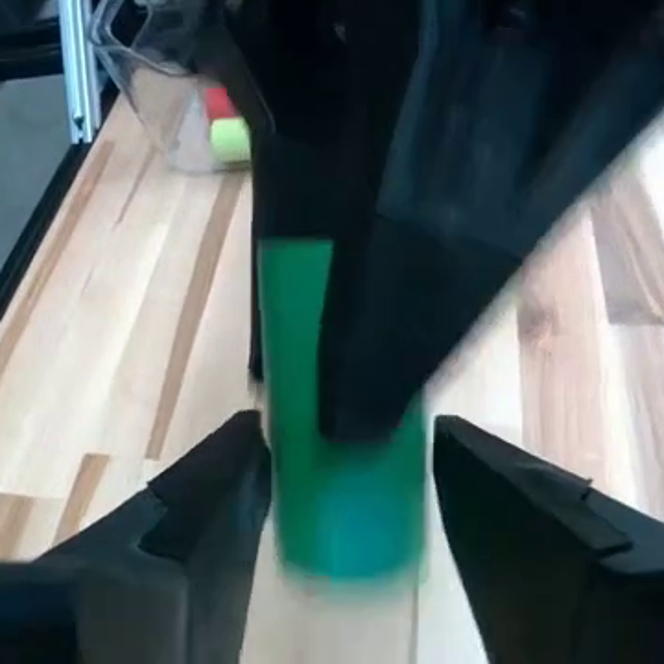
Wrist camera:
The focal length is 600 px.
> How far left or right, up or down, and forward or back must the fingertips move to reach the green cylinder? Report lengths in centimetres. No need to be exact. Write numbers in words.
Left zero centimetres, then down zero centimetres, then back one centimetre
